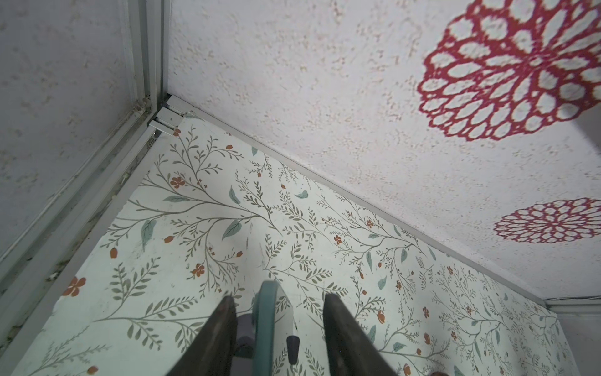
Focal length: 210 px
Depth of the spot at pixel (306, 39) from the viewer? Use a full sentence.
From the viewpoint of this photo, the spot at pixel (306, 39) is 0.246m away.
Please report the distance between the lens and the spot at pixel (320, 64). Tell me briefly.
The depth of the spot at pixel (320, 64) is 0.264m.
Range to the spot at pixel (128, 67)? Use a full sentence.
The spot at pixel (128, 67) lies at roughly 0.278m from the camera.
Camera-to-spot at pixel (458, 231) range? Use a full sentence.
In camera coordinates, the spot at pixel (458, 231) has a depth of 0.492m.
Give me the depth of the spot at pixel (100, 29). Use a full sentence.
The z-distance from the camera to the spot at pixel (100, 29) is 0.213m.
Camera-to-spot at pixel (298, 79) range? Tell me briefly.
The depth of the spot at pixel (298, 79) is 0.284m.
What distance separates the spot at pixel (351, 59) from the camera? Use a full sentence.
The distance from the camera to the spot at pixel (351, 59) comes out to 0.253m.
